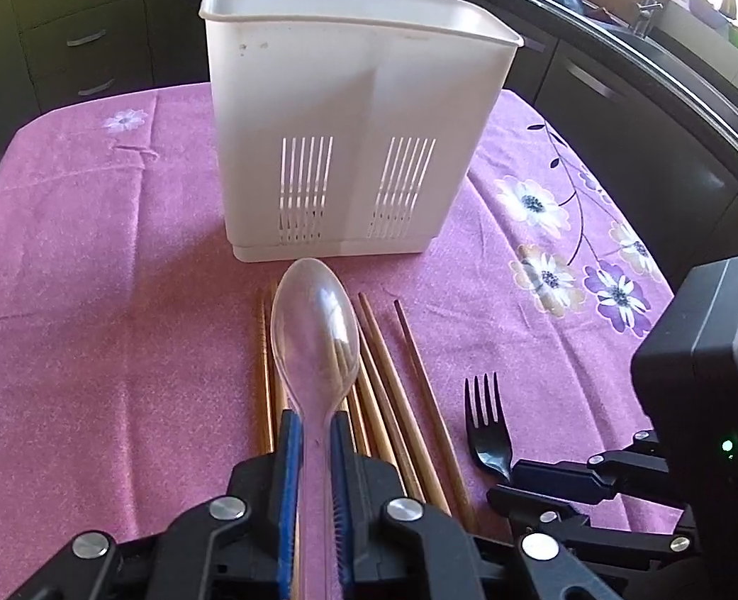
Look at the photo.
At what distance from the camera does the spot at pixel (59, 37) appear, in mm? Approximately 1019 mm.
Tell me the distance from the viewpoint to the spot at pixel (23, 377). (in mm) Approximately 187 mm.
Of the fork at (487, 422) and the white utensil holder at (352, 124), which sits deeper in the scene? The fork.
Give me the range from the camera to the spot at pixel (29, 11). (in mm) Approximately 864 mm.
please estimate depth for the spot at pixel (310, 88)
(in mm) Approximately 169 mm.
Tell me how far into the scene the spot at pixel (146, 503) sits, measured from the camera. (in mm) Approximately 170 mm.
Tell me how far into the scene the spot at pixel (137, 180) sits, measured from the camera. (in mm) Approximately 290 mm.
Checking: how far is the spot at pixel (580, 84) from my camera right now, in mm? Approximately 640 mm.
